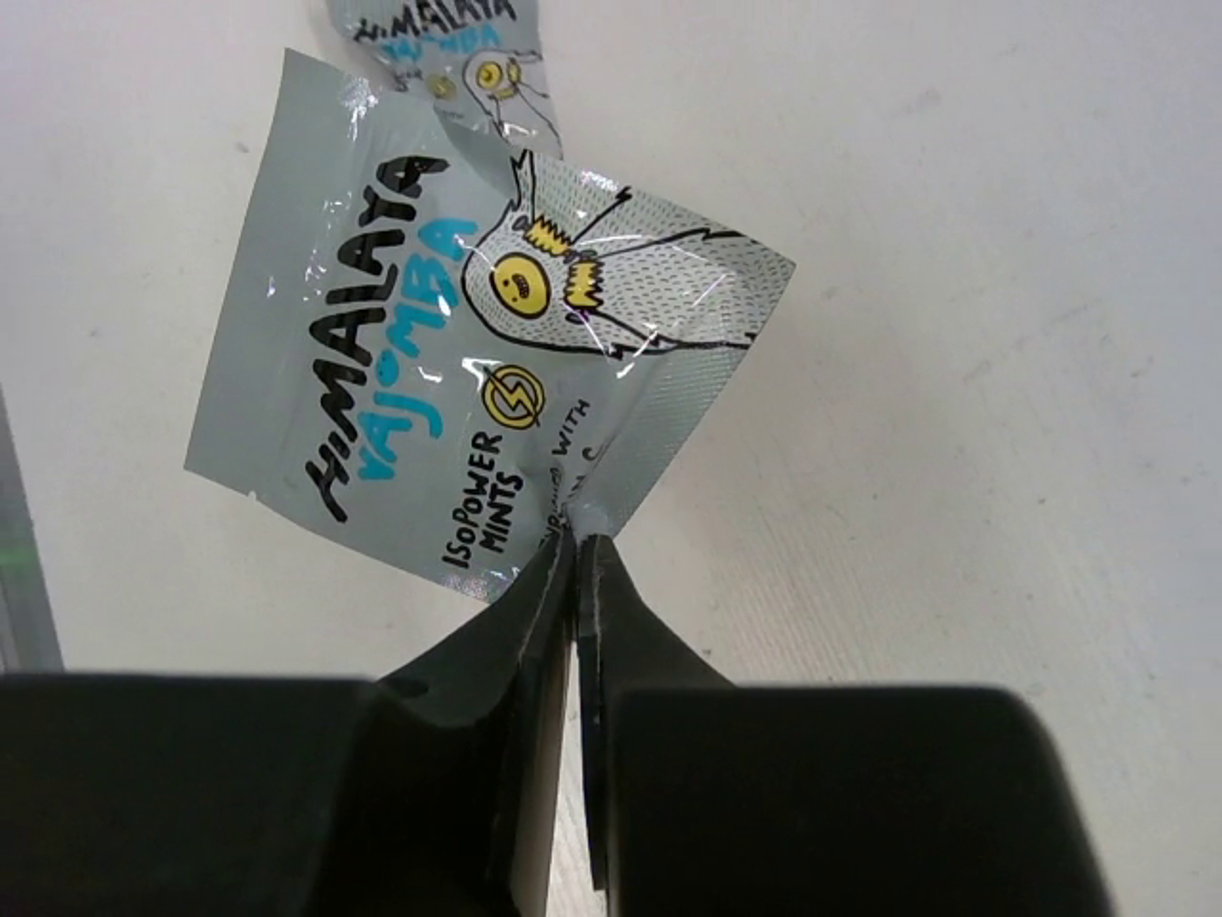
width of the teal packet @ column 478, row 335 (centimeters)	10
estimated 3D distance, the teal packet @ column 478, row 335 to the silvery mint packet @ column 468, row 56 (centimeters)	24
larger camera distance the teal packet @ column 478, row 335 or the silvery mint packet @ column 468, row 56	silvery mint packet
